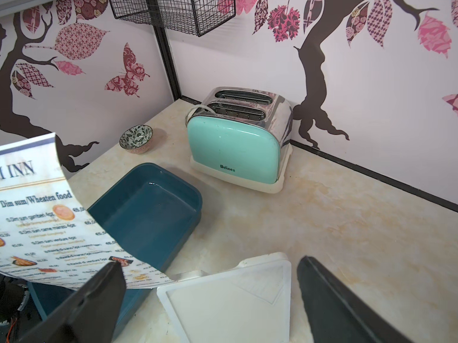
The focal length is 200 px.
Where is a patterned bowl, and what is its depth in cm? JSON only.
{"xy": [139, 146], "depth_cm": 72.8}
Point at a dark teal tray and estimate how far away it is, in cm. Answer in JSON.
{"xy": [147, 212], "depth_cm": 55.3}
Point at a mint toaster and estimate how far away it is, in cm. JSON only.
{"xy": [239, 126], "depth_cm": 44.9}
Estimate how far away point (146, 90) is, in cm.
86.5
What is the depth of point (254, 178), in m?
0.520
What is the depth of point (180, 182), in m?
0.529
